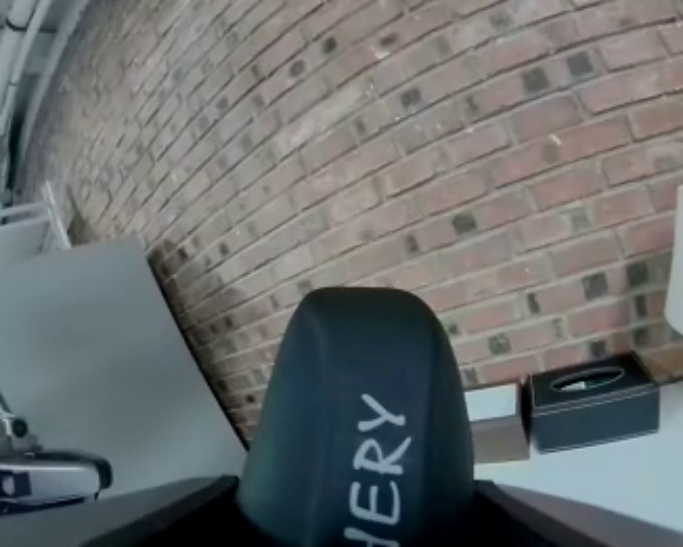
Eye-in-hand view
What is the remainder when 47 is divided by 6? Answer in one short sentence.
The remainder is 5.
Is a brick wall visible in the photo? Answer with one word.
Yes
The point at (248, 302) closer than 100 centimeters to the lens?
yep
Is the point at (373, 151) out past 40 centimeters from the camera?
yep
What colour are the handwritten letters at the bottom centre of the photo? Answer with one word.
White
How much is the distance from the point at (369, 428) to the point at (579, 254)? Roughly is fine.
I'd say 55 centimeters.
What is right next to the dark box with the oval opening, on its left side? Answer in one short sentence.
A smaller box with a pale top is next to it.
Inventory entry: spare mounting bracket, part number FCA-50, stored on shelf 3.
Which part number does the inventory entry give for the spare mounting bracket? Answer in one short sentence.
The part number is FCA-50.
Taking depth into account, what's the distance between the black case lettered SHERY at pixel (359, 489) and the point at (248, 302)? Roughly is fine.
They're about 79 centimeters apart.
